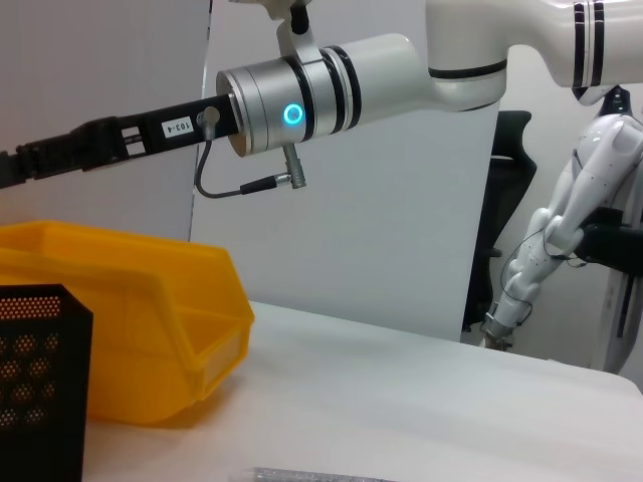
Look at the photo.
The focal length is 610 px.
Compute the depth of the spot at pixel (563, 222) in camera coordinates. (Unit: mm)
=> The spot at pixel (563, 222) sits about 1817 millimeters away.
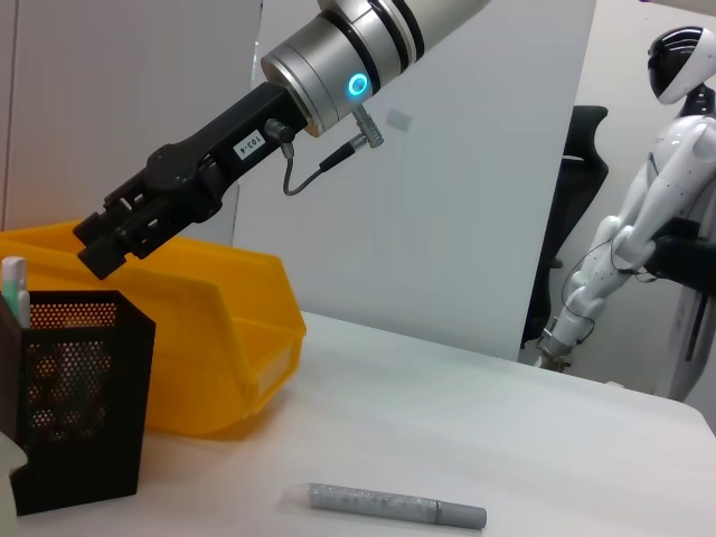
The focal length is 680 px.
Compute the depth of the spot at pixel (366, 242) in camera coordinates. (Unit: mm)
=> The spot at pixel (366, 242) sits about 887 millimeters away.
